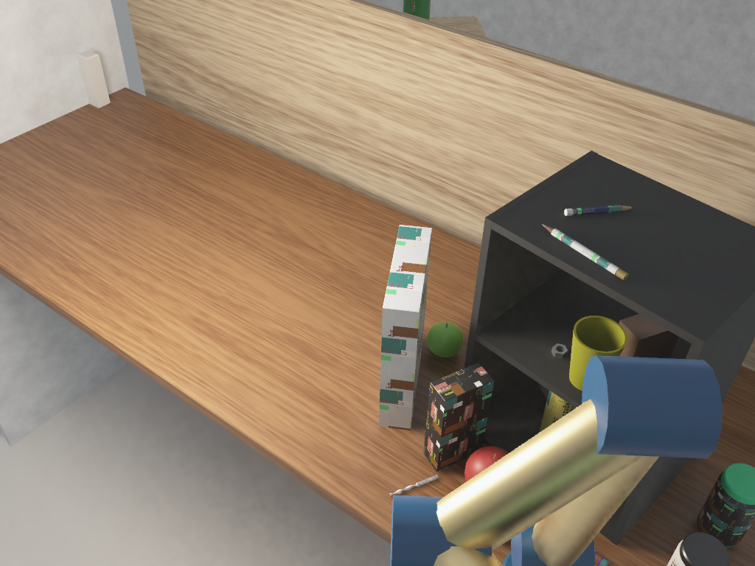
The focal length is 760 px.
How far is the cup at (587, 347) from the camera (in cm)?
103.0
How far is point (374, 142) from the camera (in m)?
1.78
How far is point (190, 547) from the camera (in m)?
2.13
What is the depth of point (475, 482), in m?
0.71
